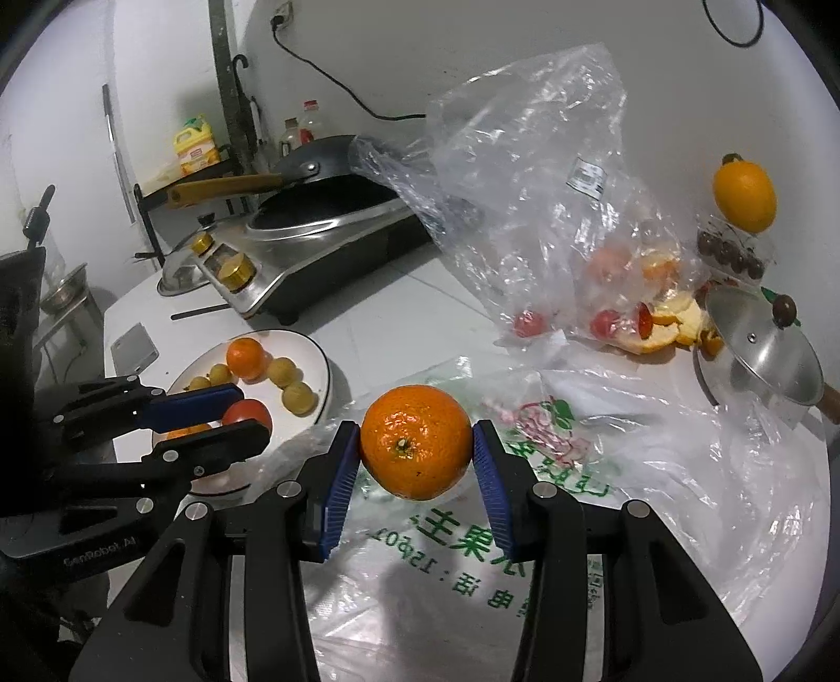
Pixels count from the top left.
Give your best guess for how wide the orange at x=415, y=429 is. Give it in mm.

39 mm

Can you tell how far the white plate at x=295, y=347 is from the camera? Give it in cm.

27.9 cm

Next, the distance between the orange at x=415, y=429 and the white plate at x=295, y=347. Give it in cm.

20.6 cm

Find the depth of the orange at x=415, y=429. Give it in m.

0.105 m

